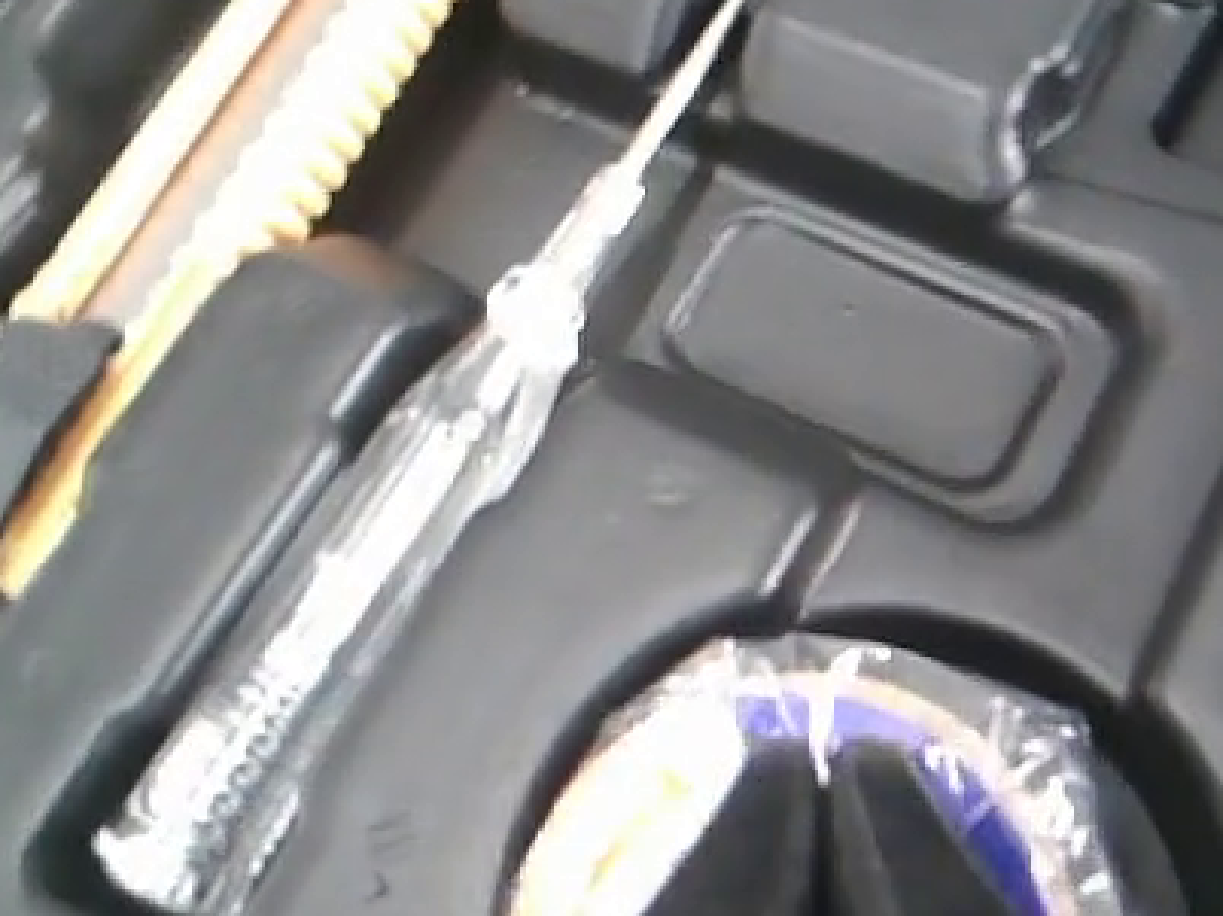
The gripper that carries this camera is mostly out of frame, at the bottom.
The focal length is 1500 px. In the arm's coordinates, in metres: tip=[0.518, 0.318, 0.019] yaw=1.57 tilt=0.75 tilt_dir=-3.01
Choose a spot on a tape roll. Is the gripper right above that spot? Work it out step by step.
Tape roll: pixel (1029, 783)
Going straight down, the gripper lands at: (806, 904)
Error right in the picture ≈ 0.018 m
Error up in the picture ≈ 0.008 m
Picture right, in the arm's axes = (cos(yaw), sin(yaw)) = (cos(1.57), sin(1.57)) = (0.001, 1.000)
Picture up, in the arm's axes = (-sin(yaw), cos(yaw)) = (-1.000, 0.001)
Move = error right · picture right + error up · picture up = 0.018 · (0.001, 1.000) + 0.008 · (-1.000, 0.001) = (-0.008, 0.018) m
Target = tip + move = (0.518, 0.318) + (-0.008, 0.018) = (0.510, 0.336) m
Length of the move = √((-0.008)² + 0.018²) = 0.01970 m
Lined up (within 0.02 m)? 0.01970 < 0.02, so yes
